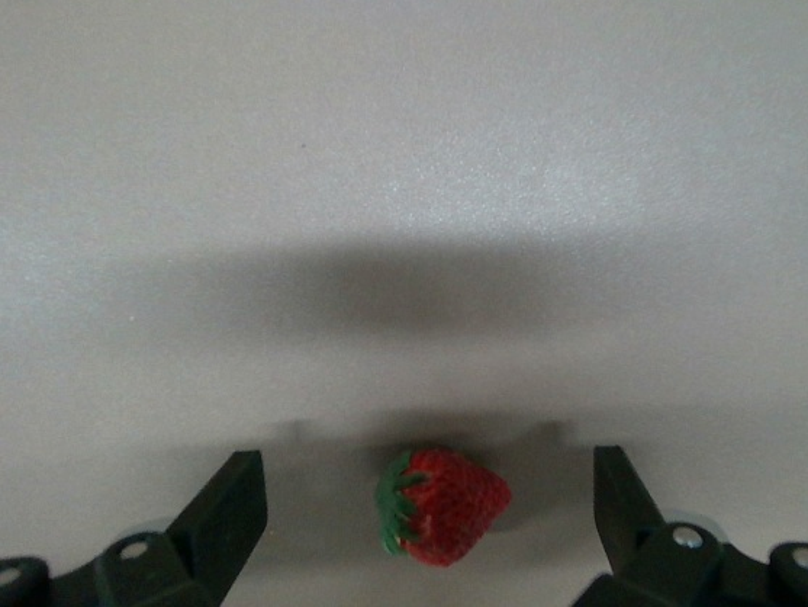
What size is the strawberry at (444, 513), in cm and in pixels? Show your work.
True span ≈ 3.3 cm
Opposite edges: (382, 478), (481, 535)
Span in pixels = √((481 − 382)² + (535 − 478)²) = 114 px
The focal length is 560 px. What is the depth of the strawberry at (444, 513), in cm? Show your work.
Depth = focal length × true span ÷ span in pixels = 560 × 3.3 ÷ 114 = 16.2 cm
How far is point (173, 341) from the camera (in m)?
0.175
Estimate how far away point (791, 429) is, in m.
0.173
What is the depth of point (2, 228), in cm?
17.4
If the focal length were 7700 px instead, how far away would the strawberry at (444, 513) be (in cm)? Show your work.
Depth = focal length × true span ÷ span in pixels = 7700 × 3.3 ÷ 114 = 222.9 cm
